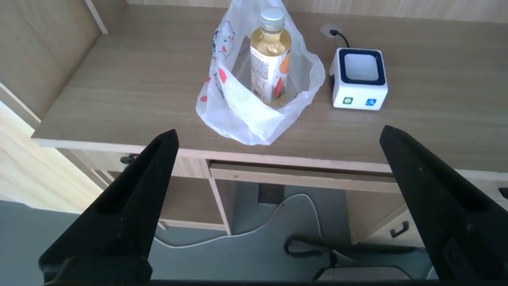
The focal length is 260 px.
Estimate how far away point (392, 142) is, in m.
0.12
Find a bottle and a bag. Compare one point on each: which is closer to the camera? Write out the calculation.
Bottle: at (271, 39), depth ~ 41.2 cm
Bag: at (232, 110), depth ~ 46.8 cm
Depths: 41.2 < 46.8
Answer: bottle
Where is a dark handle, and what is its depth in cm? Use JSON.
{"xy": [395, 233], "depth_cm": 79.2}
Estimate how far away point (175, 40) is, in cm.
64.5
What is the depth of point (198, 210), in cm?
101.8
